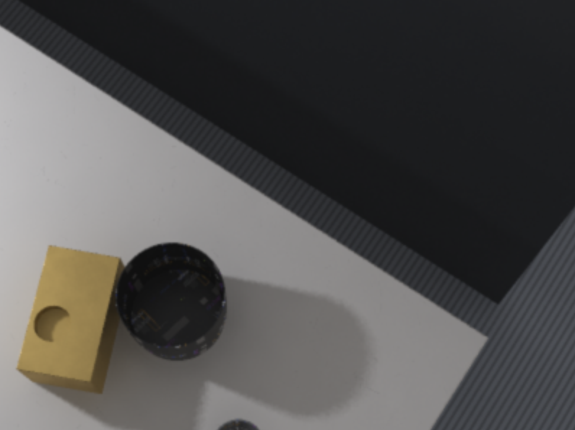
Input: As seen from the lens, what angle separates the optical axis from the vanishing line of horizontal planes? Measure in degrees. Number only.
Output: 71
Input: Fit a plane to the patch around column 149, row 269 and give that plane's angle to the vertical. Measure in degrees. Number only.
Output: 4
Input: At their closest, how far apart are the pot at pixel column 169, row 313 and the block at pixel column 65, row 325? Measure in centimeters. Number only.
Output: 0.6
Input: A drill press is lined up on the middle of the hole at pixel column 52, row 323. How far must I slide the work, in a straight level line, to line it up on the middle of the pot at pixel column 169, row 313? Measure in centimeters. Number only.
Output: 12.8
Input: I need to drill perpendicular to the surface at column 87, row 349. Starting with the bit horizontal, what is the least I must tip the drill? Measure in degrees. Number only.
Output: 90
